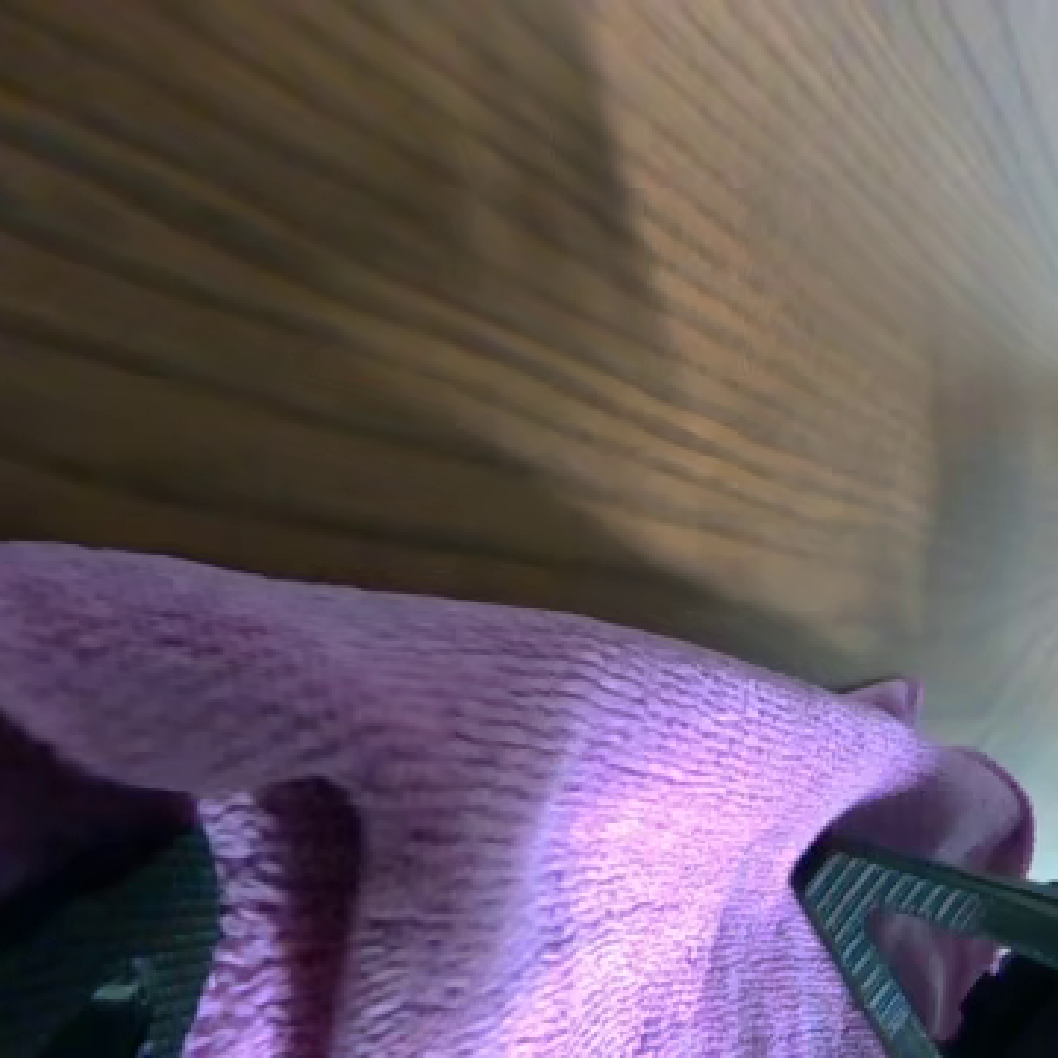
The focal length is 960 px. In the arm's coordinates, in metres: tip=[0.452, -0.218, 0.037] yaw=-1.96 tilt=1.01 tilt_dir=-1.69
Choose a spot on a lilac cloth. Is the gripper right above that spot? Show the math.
Lilac cloth: at (589, 777)
Going straight down, the gripper lands at: (463, 799)
Gap right in the picture ≈ 0.024 m
Gap up in the picture ≈ -0.008 m (measured in the arm's xy plane; from this camera angle, the point appears above the landing spot)
Picture right, in the arm's axes = (cos(yaw), sin(yaw)) = (cos(-1.96), sin(-1.96)) = (-0.379, -0.925)
Picture up, in the arm's axes = (-sin(yaw), cos(yaw)) = (0.925, -0.379)
Move = gap right · picture right + gap up · picture up = 0.024 · (-0.379, -0.925) + (-0.008) · (0.925, -0.379) = (-0.016, -0.019) m
Goal = tip + move = (0.452, -0.218) + (-0.016, -0.019) = (0.436, -0.237) m
Length of the move = √((-0.016)² + (-0.019)²) = 0.025 m
Lined up (within 0.02 m)? 0.025 ≥ 0.02, so no
